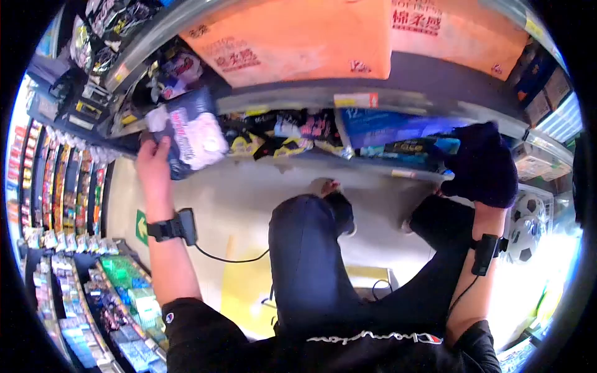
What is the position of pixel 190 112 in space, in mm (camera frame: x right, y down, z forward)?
(-202, -123, 303)

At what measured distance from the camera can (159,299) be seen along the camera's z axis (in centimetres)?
22.6

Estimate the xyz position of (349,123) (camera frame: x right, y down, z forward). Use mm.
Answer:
(119, -126, 417)

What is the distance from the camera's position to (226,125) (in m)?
0.656

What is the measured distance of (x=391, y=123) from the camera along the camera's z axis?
39.0 cm

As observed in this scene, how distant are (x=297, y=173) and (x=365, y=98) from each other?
62.5cm

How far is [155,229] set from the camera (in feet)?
0.815

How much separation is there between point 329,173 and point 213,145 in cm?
60.6

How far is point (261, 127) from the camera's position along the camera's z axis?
2.124ft

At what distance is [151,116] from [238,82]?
0.249 meters

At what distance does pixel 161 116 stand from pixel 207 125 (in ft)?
0.325

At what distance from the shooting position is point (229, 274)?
36.91 inches

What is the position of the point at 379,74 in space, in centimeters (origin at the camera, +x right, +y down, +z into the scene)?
(17.0, -21.8, 32.9)

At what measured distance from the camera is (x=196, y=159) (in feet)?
1.086

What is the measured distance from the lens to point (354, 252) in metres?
0.857

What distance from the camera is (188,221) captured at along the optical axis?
0.295 m
